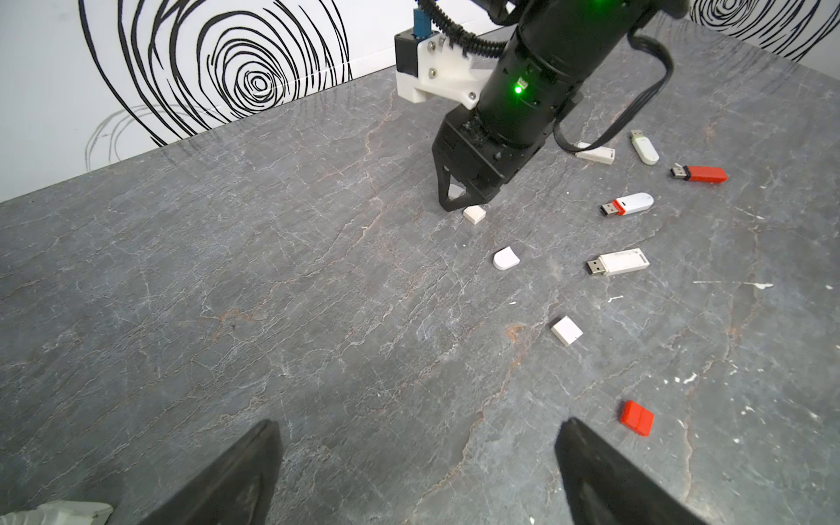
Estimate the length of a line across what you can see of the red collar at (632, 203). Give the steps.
True span ≈ 5.8 cm
Edges: (602, 211), (653, 199)
Apparent span = √((653 - 602)² + (211 - 199)²) = 52 px
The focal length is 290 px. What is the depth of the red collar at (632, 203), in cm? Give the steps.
Depth = focal length · true span / apparent span = 290 · 5.8 / 52 = 32.3 cm
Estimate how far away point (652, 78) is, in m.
0.441
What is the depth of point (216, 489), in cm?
6.6
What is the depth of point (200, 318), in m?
0.268
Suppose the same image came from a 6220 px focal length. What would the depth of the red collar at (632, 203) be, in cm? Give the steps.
Depth = focal length · true span / apparent span = 6220 · 5.8 / 52 = 693.8 cm
